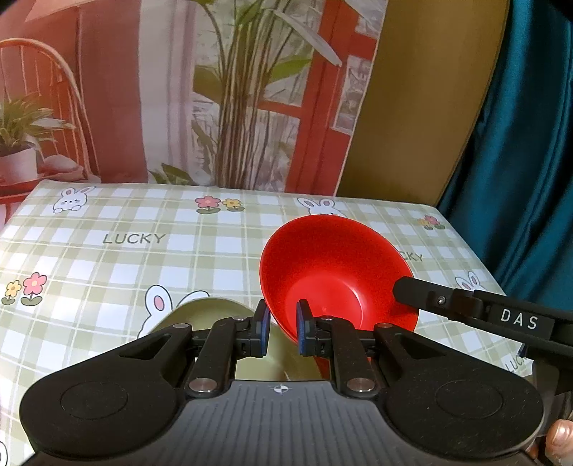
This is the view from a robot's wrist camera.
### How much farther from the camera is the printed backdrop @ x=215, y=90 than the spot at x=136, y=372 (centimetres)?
32.4

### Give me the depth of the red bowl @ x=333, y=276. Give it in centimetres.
21.3

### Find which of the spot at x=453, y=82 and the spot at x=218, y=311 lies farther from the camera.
spot at x=453, y=82

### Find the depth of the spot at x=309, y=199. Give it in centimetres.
49.9

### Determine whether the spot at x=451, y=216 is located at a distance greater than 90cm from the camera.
no

